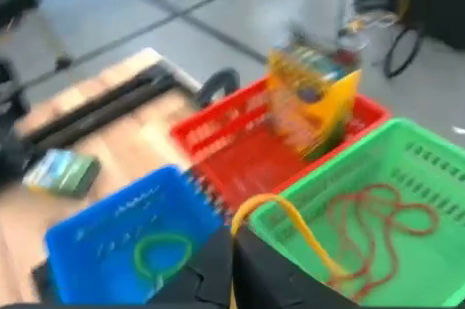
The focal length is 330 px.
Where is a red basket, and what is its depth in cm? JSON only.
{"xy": [249, 165], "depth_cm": 32.1}
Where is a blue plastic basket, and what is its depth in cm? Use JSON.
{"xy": [159, 206], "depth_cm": 27.6}
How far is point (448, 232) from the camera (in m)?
0.24
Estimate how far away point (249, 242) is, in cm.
9.0
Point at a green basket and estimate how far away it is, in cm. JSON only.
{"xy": [403, 157], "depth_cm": 26.0}
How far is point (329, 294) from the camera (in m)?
0.06
